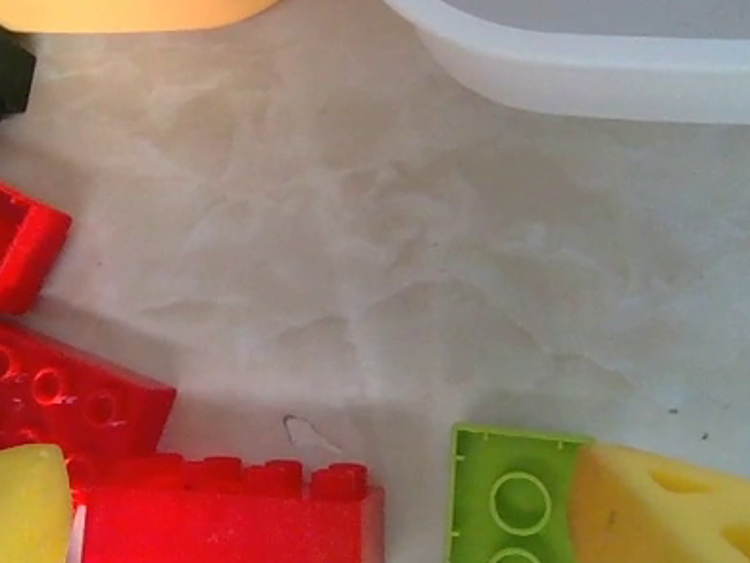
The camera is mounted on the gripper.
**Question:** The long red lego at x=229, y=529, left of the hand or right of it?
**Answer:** left

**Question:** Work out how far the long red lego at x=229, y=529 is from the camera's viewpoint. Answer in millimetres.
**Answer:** 161 mm

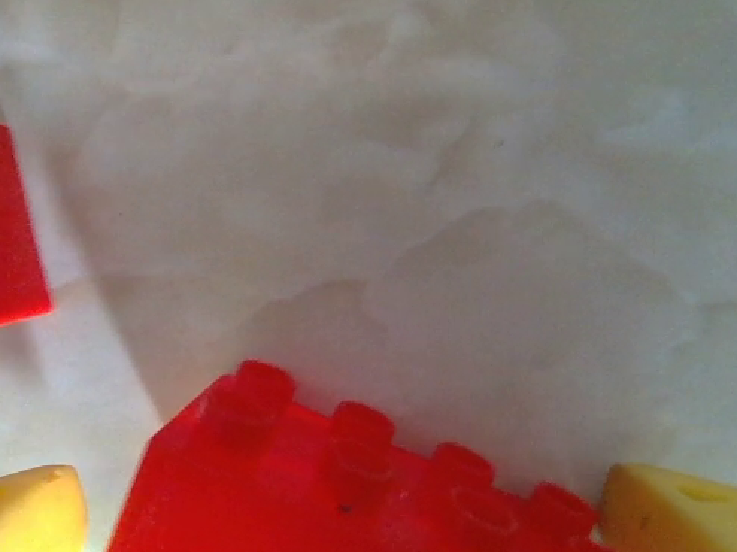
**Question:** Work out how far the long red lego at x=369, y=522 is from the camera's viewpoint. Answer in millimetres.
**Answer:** 73 mm

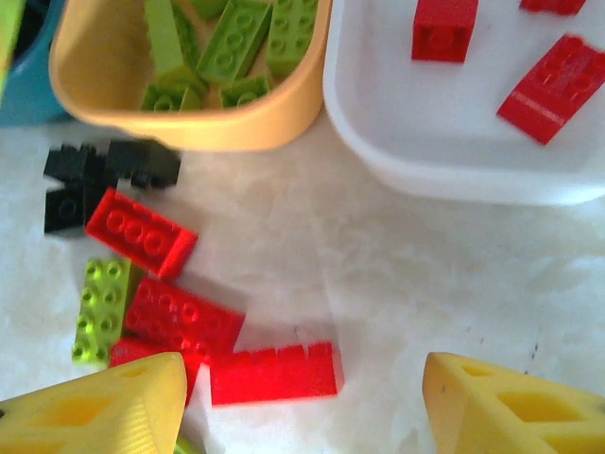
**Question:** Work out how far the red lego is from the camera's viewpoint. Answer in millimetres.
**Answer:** 180 mm

